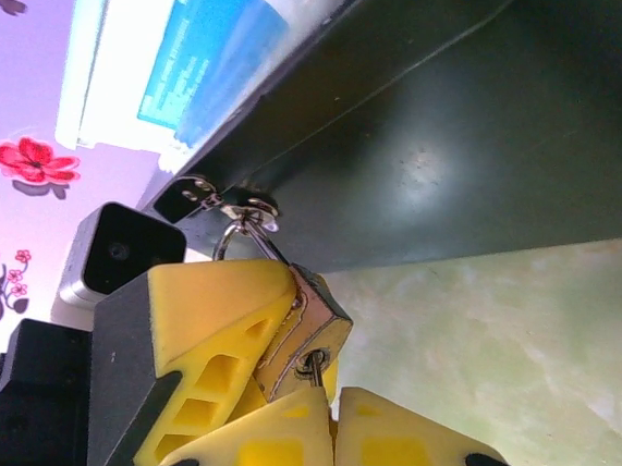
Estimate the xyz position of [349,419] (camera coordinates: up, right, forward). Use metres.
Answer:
(-0.033, 0.007, 0.074)

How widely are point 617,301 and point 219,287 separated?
0.395 ft

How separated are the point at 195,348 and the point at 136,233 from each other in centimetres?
10.3

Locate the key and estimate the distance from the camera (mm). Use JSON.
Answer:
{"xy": [314, 362], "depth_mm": 107}

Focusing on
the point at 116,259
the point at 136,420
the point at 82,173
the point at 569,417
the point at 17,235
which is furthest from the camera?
the point at 82,173

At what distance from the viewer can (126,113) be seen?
443mm

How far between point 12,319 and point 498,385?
0.714 m

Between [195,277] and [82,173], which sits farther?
[82,173]

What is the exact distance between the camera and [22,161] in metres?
0.660

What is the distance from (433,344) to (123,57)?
0.361 meters

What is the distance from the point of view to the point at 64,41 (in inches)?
27.51

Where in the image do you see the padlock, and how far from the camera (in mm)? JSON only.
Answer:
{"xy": [302, 331], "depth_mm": 107}

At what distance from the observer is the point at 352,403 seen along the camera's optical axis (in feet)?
0.266

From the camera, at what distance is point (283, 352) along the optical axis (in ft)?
0.355

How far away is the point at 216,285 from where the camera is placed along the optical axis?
0.364ft

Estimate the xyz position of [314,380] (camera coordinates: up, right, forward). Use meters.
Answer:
(-0.038, 0.001, 0.108)

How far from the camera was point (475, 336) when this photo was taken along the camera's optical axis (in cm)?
16.9

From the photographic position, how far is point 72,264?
0.173 m

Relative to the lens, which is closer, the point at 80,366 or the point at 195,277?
the point at 195,277
